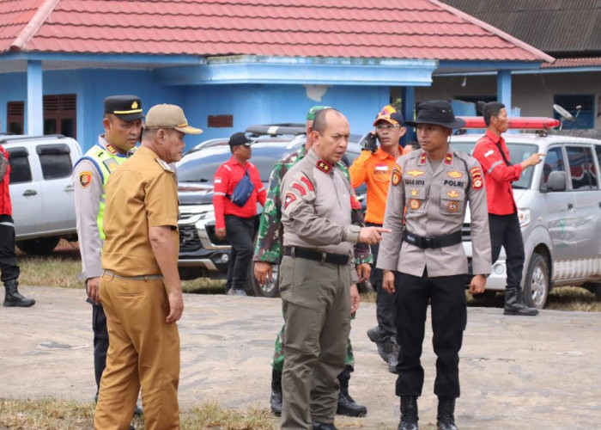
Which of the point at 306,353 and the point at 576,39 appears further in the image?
the point at 576,39

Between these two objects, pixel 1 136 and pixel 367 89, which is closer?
pixel 1 136

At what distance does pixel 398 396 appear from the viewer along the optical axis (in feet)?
22.5

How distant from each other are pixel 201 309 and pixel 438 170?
17.8 ft

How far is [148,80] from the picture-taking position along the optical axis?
2078cm

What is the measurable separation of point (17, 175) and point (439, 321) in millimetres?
10753

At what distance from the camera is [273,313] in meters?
11.5

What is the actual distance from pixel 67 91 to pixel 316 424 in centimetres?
1476

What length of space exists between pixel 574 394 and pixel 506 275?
3882 millimetres

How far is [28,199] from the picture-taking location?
1634 centimetres

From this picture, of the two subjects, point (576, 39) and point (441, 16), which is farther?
point (576, 39)

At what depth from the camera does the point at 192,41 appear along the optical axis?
19.6 m

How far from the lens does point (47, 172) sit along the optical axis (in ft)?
54.6

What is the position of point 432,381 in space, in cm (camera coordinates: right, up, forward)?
(92, -116, 818)

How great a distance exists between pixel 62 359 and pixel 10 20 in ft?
37.3

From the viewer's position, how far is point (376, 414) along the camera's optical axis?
23.7ft

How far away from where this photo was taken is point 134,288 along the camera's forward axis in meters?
5.91

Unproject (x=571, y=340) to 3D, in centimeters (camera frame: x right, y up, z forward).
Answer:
(229, -106, 990)

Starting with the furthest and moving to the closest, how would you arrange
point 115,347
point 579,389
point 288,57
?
point 288,57 > point 579,389 > point 115,347

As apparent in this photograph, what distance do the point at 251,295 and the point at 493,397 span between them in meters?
6.10

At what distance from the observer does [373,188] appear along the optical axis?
8.85 m

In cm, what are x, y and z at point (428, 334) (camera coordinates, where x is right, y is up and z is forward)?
(113, -105, 1027)

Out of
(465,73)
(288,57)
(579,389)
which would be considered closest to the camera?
(579,389)
